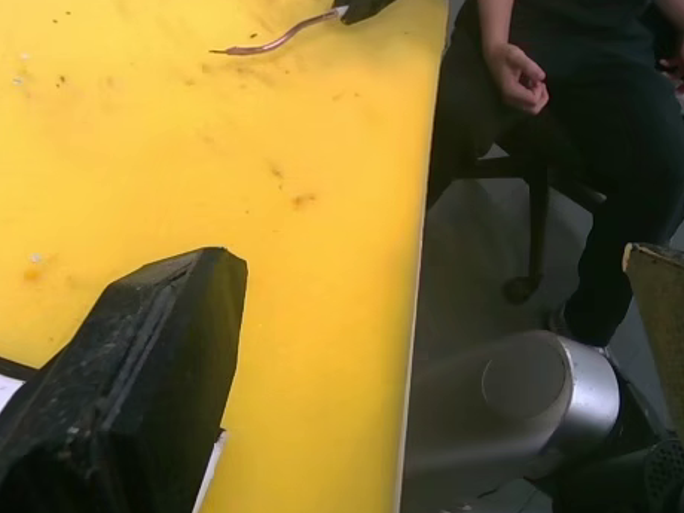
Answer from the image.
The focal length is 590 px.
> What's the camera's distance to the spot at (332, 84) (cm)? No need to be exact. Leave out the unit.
29
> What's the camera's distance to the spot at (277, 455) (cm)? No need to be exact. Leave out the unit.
17
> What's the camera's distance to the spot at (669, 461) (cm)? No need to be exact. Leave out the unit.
28
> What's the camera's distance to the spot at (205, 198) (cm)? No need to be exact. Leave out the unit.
22
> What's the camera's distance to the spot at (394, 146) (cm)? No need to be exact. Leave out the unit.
27
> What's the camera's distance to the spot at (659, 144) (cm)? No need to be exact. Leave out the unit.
89
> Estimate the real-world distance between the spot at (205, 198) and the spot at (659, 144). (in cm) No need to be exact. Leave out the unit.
89
